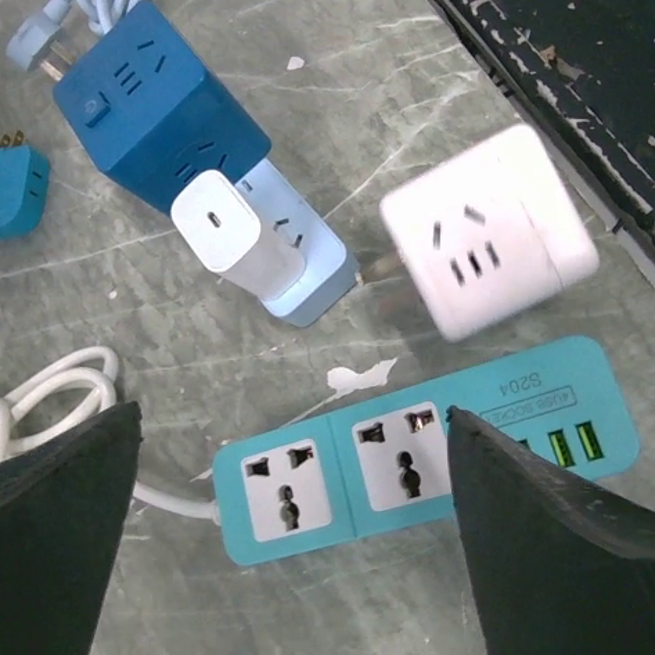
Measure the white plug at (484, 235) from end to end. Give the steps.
Real size ≈ 5.6 cm
Edge pixels: (410, 274), (566, 193)
Size in the image = √((566 - 410)² + (274 - 193)²) = 176 px
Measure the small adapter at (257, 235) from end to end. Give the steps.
Real size ≈ 8.0 cm
Edge pixels: (201, 173), (326, 310)
Size in the image = √((326 - 201)² + (310 - 173)²) = 185 px
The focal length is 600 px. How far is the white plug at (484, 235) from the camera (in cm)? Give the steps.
Distance from the camera = focal length · real size / size in the image = 600 · 5.6 / 176 = 19.1 cm
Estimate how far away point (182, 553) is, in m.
0.280
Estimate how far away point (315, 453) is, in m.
0.235
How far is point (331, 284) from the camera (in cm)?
26.2
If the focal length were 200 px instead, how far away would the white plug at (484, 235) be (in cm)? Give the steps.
Distance from the camera = focal length · real size / size in the image = 200 · 5.6 / 176 = 6.4 cm
